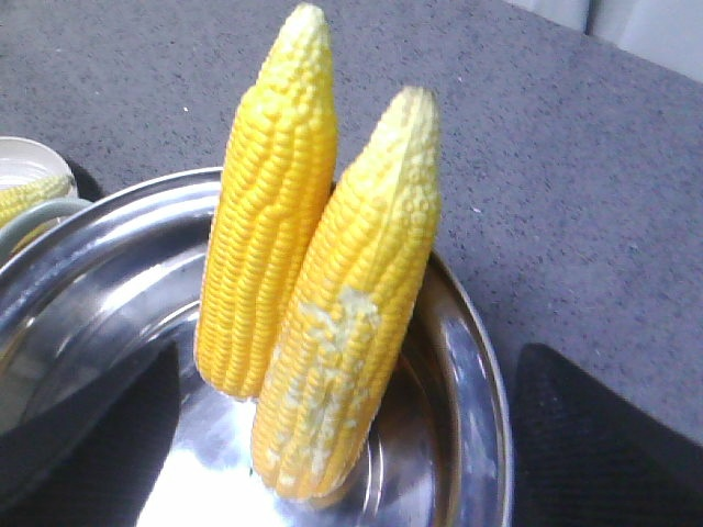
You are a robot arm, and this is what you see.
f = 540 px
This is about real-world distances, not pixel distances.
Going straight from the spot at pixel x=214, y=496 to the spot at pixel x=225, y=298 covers 12.5cm.
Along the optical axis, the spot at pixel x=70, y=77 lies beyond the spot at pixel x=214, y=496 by 24.1cm.
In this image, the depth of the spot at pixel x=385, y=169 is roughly 18.3cm.
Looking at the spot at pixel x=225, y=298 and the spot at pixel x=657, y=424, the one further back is the spot at pixel x=225, y=298.
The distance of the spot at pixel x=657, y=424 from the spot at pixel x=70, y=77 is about 57.7cm.
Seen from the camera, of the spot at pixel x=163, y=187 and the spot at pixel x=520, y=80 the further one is the spot at pixel x=520, y=80.
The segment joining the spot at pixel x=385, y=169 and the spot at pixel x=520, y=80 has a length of 32.6cm.
